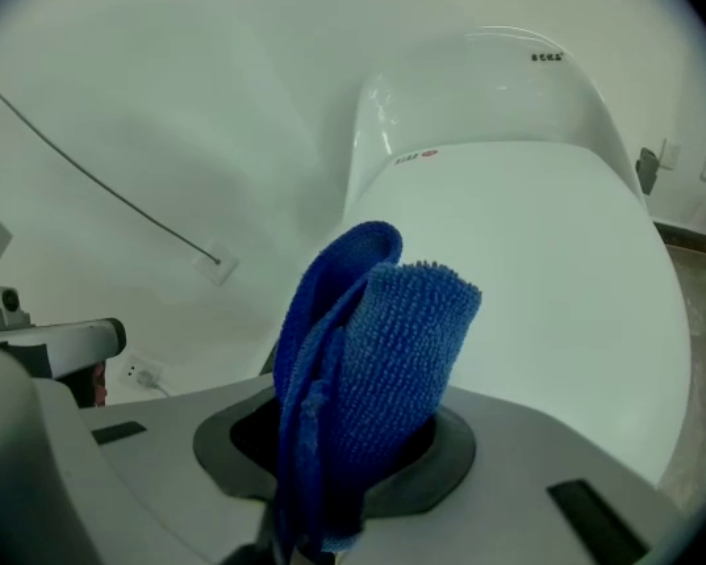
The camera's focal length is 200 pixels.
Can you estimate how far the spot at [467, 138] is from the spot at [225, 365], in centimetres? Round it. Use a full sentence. The actual distance between the spot at [225, 365] and the spot at [467, 138] is close to 76 cm.
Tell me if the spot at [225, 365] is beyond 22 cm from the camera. yep
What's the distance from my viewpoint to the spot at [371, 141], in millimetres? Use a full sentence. Seen from the camera, the spot at [371, 141] lies at a depth of 276 mm.
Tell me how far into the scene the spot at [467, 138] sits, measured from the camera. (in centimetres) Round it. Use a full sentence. The camera is separated from the spot at [467, 138] by 24 cm.
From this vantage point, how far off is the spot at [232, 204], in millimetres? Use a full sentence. The spot at [232, 204] has a depth from the camera of 449 mm.
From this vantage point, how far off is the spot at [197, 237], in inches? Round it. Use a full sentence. The spot at [197, 237] has a depth from the camera of 16 in.
